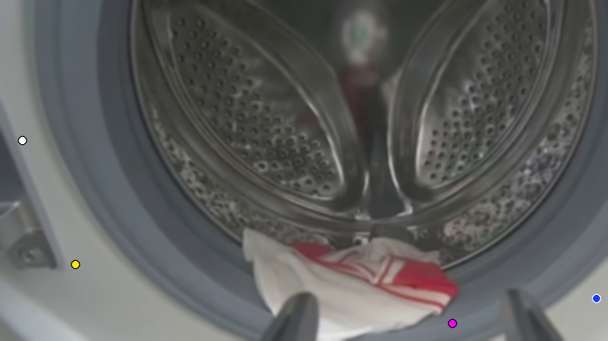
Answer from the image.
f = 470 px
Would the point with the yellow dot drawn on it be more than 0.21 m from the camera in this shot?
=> yes
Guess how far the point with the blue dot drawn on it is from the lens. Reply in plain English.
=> The camera is separated from the point with the blue dot drawn on it by 0.283 m.
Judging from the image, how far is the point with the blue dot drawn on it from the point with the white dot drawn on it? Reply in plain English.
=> Measured in 3D, the distance from the point with the blue dot drawn on it to the point with the white dot drawn on it is 0.352 m.
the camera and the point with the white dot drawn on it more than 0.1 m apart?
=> yes
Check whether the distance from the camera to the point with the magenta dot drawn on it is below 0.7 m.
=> yes
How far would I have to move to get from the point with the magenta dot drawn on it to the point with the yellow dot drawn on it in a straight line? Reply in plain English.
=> A straight line from the point with the magenta dot drawn on it to the point with the yellow dot drawn on it would be 0.243 m long.
